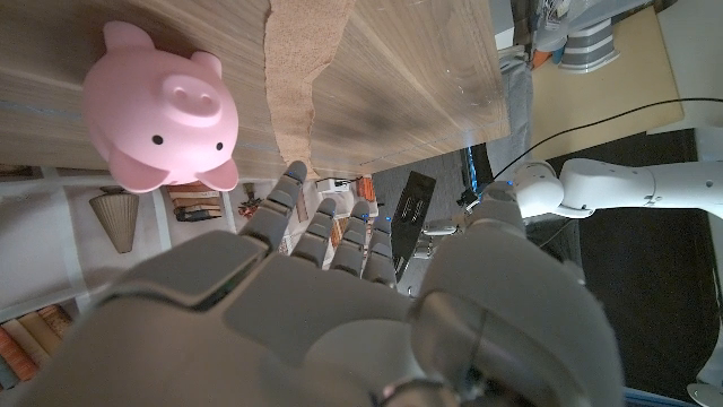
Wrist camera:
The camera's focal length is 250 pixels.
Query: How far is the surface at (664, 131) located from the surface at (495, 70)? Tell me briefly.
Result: ~77.4 inches
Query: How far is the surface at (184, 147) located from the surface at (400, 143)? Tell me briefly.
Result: ~22.3 inches
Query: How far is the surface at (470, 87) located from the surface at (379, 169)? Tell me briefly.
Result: ~23.6 inches
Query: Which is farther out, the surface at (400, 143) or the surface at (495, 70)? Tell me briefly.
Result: Looks like the surface at (400, 143).
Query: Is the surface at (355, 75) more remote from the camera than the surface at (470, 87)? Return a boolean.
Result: false
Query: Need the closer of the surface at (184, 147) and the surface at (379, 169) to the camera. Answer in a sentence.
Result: It's the surface at (184, 147).
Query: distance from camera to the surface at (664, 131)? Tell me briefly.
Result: Roughly 59.8 inches from the viewpoint.
